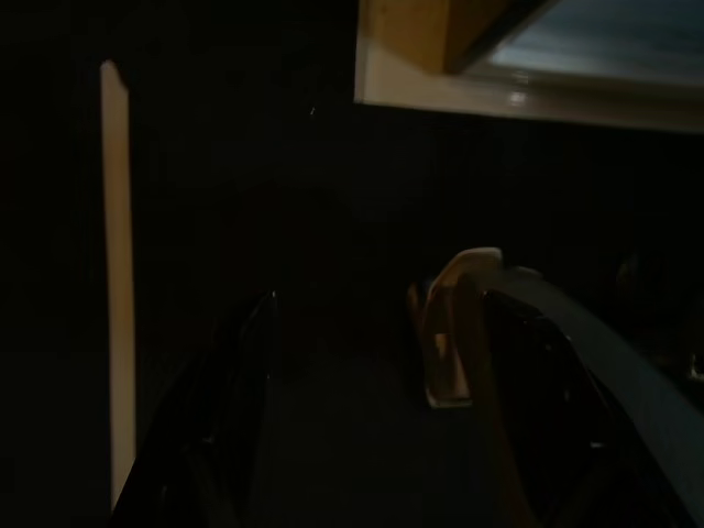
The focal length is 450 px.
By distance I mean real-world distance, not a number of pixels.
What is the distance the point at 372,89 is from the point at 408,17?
0.107m

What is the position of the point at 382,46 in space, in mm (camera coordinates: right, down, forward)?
(32, -285, 593)

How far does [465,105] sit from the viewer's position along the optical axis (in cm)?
61.2

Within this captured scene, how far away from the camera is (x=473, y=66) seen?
21.91 inches

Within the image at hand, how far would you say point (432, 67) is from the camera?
604 millimetres

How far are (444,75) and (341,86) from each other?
0.142 m

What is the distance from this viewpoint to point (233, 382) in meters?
0.078

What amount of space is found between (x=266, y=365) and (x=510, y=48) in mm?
529

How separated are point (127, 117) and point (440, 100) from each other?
1.333ft

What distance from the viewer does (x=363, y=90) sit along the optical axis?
59.5 centimetres

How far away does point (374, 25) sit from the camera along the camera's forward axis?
58.9 centimetres

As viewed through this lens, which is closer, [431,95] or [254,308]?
[254,308]

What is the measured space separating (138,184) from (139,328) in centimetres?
19.4

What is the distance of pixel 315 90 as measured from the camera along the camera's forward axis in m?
0.582

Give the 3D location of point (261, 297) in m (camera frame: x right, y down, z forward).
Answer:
(-0.022, 0.008, 0.102)

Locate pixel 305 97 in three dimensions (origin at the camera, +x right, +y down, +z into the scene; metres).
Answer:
(-0.068, -0.213, 0.581)

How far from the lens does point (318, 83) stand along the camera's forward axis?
582 millimetres

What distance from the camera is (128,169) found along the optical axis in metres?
0.573

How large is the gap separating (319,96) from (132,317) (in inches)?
15.23
